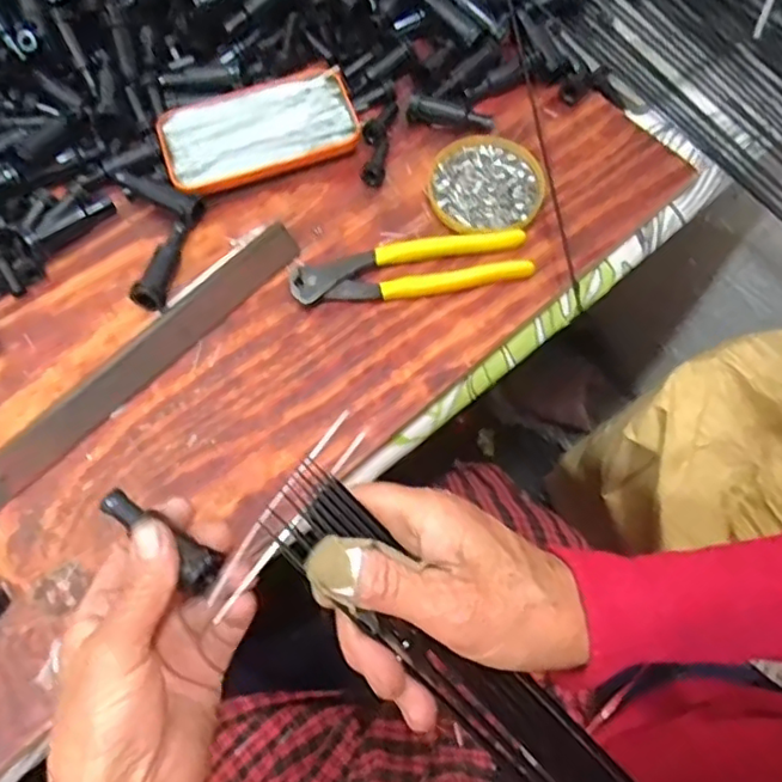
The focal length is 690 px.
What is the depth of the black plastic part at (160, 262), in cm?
48.7
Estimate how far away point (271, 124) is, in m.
0.515
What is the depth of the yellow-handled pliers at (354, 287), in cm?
48.0
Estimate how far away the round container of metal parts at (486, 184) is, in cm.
51.2
